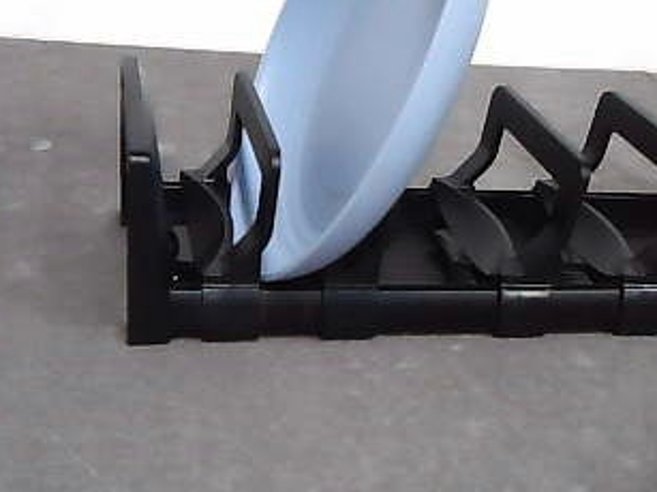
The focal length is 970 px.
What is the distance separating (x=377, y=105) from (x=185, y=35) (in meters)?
0.377

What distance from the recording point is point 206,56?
729 millimetres

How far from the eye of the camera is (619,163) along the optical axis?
631mm

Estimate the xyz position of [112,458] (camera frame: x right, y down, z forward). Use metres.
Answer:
(-0.072, 0.071, 0.319)

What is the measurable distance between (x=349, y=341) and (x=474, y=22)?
140mm

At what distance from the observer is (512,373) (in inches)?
15.55

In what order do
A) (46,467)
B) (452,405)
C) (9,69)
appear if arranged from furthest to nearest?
(9,69) > (452,405) > (46,467)

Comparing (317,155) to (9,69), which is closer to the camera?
(317,155)

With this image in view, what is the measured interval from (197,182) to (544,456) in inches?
8.23

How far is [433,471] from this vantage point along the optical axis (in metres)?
0.332

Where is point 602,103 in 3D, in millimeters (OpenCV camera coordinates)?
(139, -71, 501)

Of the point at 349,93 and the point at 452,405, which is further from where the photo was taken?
the point at 349,93

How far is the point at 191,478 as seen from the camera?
31.5cm

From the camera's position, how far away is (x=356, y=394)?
1.207ft

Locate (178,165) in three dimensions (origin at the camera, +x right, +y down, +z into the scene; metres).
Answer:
(-0.083, -0.044, 0.546)

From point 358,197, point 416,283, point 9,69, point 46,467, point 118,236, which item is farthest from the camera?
point 9,69

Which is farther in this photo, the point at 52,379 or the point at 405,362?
the point at 405,362

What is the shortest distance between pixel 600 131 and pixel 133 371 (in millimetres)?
274

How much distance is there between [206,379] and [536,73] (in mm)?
515

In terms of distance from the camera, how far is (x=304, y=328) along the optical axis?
0.400 m

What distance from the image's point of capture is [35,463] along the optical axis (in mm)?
312

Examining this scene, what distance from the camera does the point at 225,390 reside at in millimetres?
361

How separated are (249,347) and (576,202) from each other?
0.147 m
